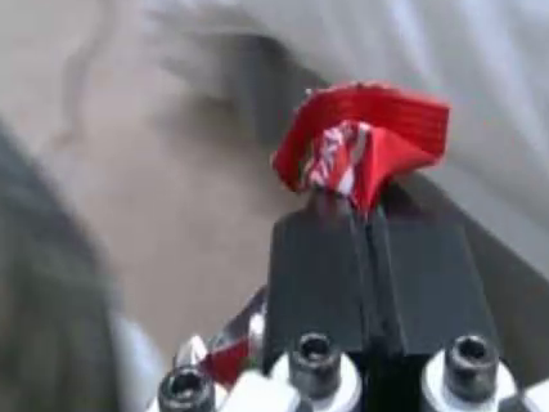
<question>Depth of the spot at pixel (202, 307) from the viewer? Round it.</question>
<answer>Around 93 cm.</answer>
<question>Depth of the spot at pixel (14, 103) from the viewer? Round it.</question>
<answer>Around 143 cm.</answer>
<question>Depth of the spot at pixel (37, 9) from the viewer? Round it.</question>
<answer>Around 181 cm.</answer>
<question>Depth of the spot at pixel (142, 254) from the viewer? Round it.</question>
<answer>Around 103 cm.</answer>
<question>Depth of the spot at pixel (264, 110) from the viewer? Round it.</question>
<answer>Around 117 cm.</answer>
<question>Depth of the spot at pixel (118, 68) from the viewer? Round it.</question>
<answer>Around 150 cm.</answer>
